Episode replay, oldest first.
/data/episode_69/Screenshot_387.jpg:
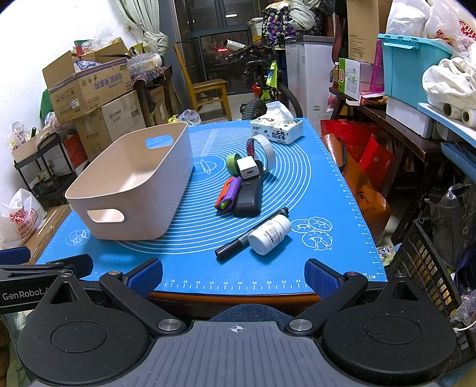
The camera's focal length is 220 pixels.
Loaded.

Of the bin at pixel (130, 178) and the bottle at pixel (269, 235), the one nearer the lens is the bottle.
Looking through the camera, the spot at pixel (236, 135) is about 69.5cm away.
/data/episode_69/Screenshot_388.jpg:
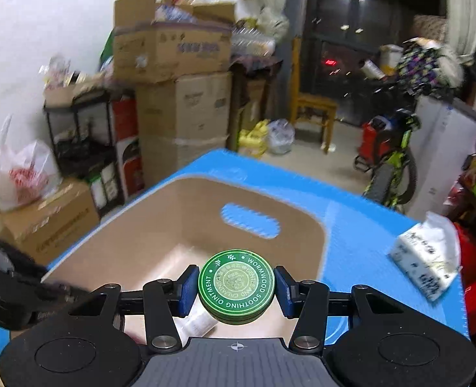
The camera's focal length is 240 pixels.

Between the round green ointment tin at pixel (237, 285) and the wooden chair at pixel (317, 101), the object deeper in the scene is the wooden chair.
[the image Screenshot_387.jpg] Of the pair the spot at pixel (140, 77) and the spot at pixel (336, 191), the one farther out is the spot at pixel (140, 77).
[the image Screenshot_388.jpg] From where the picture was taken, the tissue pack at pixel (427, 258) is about 30.4cm away.
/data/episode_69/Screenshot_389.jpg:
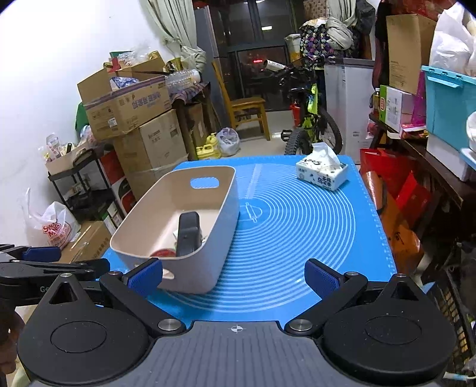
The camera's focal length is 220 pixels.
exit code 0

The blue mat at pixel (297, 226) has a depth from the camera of 49.7cm.
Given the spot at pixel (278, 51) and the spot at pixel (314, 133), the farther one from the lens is the spot at pixel (278, 51).
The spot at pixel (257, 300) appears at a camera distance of 36.3cm.
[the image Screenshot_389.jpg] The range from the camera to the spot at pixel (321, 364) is 4.2cm.
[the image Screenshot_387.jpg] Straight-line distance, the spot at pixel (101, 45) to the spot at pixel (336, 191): 209.0cm.
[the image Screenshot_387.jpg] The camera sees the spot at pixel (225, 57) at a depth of 277.4cm.
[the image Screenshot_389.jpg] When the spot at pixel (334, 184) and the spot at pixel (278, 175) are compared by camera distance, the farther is the spot at pixel (278, 175).
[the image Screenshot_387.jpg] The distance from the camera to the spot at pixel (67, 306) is 5.4cm.
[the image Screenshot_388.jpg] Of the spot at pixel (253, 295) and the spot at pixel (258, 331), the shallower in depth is the spot at pixel (253, 295).
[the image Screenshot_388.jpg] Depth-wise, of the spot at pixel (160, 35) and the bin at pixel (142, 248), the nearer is the bin at pixel (142, 248).
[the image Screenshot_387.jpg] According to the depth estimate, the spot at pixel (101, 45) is 124.8cm from the camera.
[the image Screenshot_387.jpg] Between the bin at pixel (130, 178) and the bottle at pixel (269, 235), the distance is 43.4cm.
